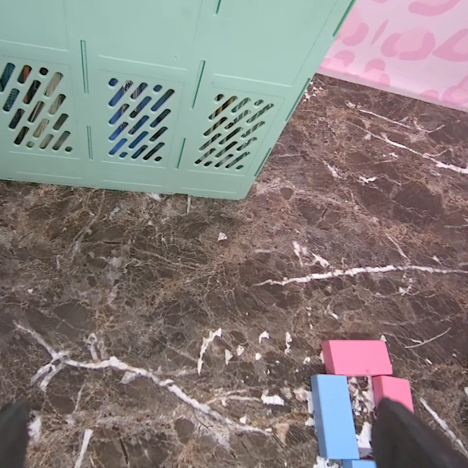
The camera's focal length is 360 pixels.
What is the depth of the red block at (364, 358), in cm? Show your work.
Physical size: about 6.4 cm
Opposite edges: (324, 358), (389, 358)
Size in the image = 389 - 324 = 65 px
Depth = focal length * physical size / size in the image = 360 * 6.4 / 65 = 35.4 cm
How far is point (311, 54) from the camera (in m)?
0.248
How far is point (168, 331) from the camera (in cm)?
32.2
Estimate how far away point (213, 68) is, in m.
0.255
